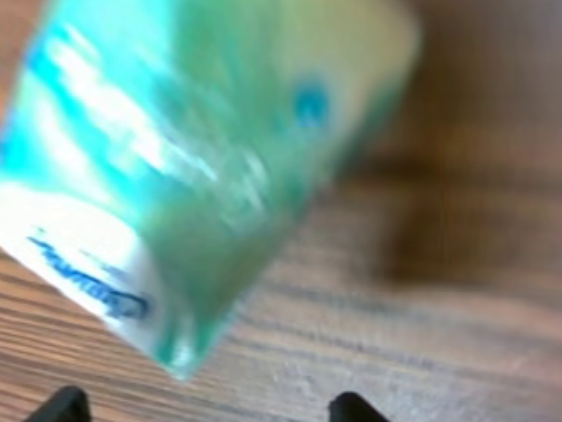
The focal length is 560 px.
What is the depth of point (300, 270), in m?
0.119
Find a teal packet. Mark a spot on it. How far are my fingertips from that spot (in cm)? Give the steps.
Where the fingertips would meet: pixel (213, 418), depth: about 9.5 cm
Teal packet: pixel (221, 55), depth: about 8.1 cm
Ahead = object depth - fingertip depth = 8.1 - 9.5 = -1.4 cm
Right of the fingertips: about 0.1 cm
Down from the fingertips: about -5.8 cm
Distance = sqrt(ahead^2 + right^2 + down^2) = sqrt((-1.4)^2 + 0.1^2 + (-5.8)^2) = 6.0 cm
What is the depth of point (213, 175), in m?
0.087
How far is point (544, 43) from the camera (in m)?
0.092
